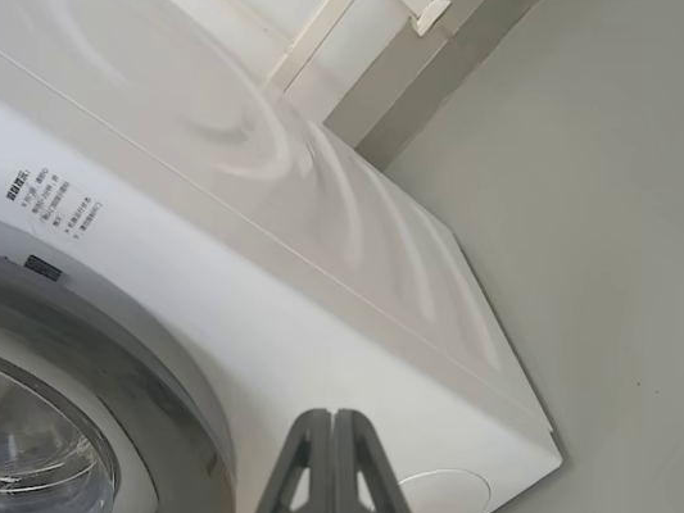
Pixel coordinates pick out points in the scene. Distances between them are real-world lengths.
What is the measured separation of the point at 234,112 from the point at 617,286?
0.39 meters

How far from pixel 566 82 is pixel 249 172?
0.56 metres

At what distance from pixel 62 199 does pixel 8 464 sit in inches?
10.45

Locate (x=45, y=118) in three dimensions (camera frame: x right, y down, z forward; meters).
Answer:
(-0.158, -0.073, 0.333)

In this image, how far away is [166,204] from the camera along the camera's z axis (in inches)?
14.11

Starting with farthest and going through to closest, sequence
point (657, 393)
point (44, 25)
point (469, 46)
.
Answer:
point (469, 46) > point (657, 393) > point (44, 25)

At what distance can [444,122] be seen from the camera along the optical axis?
3.634 ft

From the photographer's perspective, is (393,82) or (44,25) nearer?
(44,25)

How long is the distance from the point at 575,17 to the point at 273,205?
69.1cm

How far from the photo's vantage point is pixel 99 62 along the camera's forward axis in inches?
16.69

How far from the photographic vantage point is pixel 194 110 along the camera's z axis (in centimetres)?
48.1

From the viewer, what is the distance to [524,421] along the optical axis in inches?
19.84

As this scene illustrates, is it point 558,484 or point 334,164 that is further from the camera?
point 334,164

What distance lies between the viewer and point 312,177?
57.2 cm

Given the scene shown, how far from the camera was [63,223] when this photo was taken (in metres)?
0.35

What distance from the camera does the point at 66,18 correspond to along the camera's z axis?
1.431ft

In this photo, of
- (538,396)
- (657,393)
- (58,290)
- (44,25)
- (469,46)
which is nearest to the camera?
(58,290)

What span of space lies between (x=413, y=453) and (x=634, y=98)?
1.650ft

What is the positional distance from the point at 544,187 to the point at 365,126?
1.390 ft

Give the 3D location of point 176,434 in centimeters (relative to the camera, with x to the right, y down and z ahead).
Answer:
(-10.3, 11.1, 37.7)

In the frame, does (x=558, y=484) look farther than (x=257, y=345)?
Yes

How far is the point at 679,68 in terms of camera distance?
70.4 centimetres

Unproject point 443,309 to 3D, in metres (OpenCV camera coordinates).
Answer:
(0.091, 0.049, 0.565)
